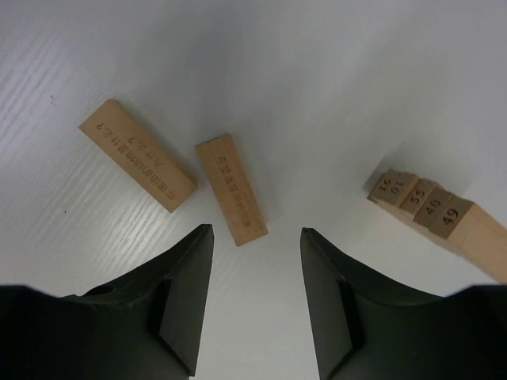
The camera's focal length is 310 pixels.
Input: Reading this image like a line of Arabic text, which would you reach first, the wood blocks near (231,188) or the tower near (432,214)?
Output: The tower
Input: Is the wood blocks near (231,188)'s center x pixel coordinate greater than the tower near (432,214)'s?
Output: No
